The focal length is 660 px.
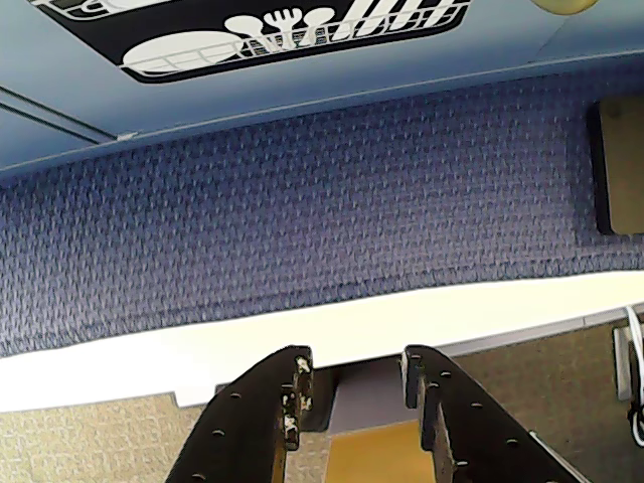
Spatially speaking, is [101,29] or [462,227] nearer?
[101,29]

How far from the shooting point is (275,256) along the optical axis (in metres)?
0.310

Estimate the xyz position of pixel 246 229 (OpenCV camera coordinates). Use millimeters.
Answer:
(-46, -4, 309)

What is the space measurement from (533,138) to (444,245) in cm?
6.5

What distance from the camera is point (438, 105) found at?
304 millimetres

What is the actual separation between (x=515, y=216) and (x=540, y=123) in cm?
4.5

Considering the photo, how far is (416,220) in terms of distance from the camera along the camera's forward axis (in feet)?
1.013

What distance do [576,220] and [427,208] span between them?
0.237 feet

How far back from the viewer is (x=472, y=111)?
0.304 m

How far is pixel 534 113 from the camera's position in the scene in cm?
30.4

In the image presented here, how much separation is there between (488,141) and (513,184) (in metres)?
0.024

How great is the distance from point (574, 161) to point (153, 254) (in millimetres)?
204

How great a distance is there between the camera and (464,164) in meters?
0.307

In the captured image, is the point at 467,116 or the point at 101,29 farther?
the point at 467,116

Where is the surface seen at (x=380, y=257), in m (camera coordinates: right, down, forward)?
(0.017, 0.009, 0.310)

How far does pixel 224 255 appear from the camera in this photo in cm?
31.0

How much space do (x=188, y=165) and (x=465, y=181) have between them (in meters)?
0.129

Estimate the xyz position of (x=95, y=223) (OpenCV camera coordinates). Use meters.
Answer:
(-0.119, -0.007, 0.308)

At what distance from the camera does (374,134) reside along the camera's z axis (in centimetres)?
30.5

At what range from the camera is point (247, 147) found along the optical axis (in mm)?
305

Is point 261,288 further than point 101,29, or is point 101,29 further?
point 261,288
